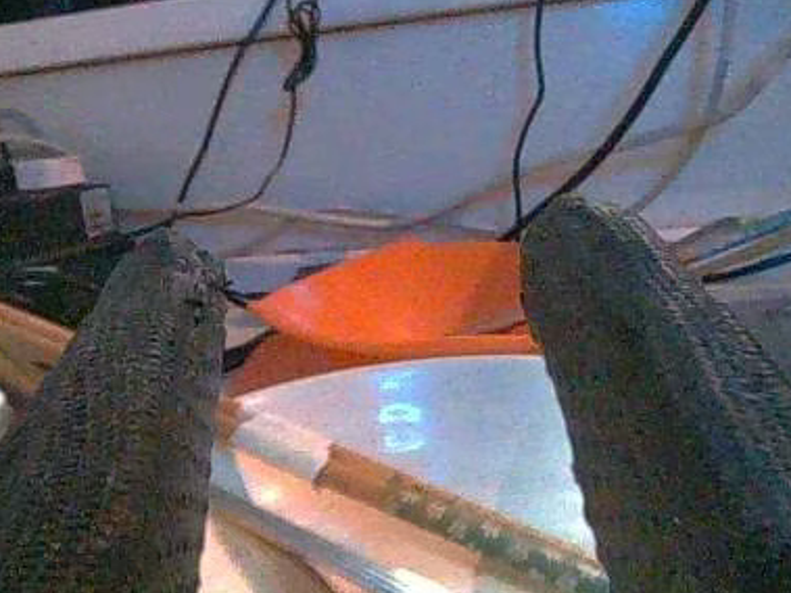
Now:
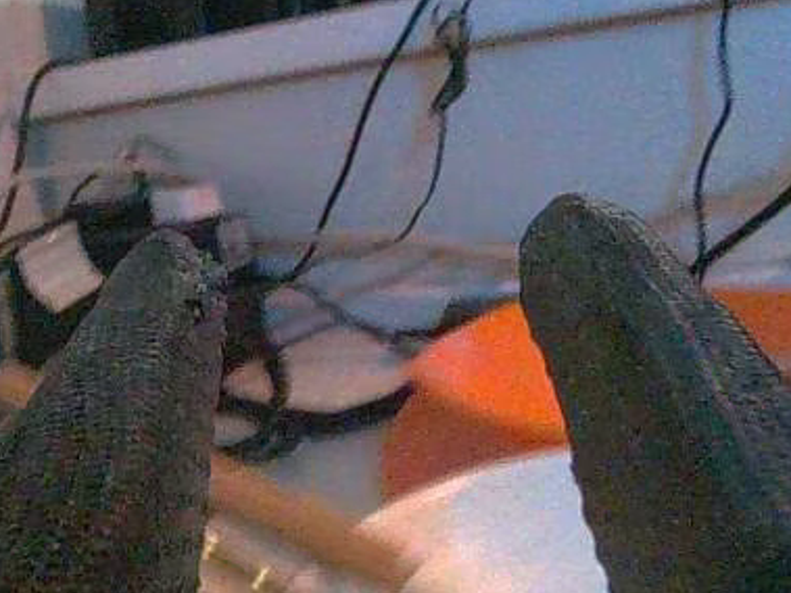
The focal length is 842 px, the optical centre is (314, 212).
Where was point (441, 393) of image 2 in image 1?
[279, 324]
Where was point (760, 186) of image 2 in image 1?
[566, 163]
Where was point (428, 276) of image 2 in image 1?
[280, 243]
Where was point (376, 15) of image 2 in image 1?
out of view
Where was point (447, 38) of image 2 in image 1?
[299, 23]
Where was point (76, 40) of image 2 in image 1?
out of view
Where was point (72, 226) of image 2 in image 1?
out of view
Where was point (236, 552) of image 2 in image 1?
hidden
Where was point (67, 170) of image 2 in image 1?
out of view
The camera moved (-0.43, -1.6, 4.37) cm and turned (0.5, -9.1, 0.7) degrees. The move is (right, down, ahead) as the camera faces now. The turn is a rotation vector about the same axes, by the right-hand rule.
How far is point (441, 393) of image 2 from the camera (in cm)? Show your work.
In image 1: (279, 324)
Lens distortion: small
Corrected for the turn = (279, 324) rotated by (-0.5, 9.1, -0.7) degrees = (415, 332)
Shift in y = 332 - 393 = -61 px
Pixels from centre = 332 - 212 = 120 px
Depth = (focal length × move down - pixels from centre × move ahead) / shift = (842 × (-1.6) - 120 × 4.37) / (-61) = (-1347.2 - 524.4) / (-61) = -1871.6 / (-61) = 30.7 cm
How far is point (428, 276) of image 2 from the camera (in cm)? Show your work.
In image 1: (280, 243)
Lens distortion: small
Corrected for the turn = (280, 243) rotated by (-0.5, 9.1, -0.7) degrees = (415, 250)
Shift in y = 250 - 276 = -26 px
Pixels from centre = 250 - 212 = 38 px
Depth = (focal length × move down - pixels from centre × move ahead) / shift = (842 × (-1.6) - 38 × 4.37) / (-26) = (-1347.2 - 166.06) / (-26) = -1513.26 / (-26) = 58.2 cm
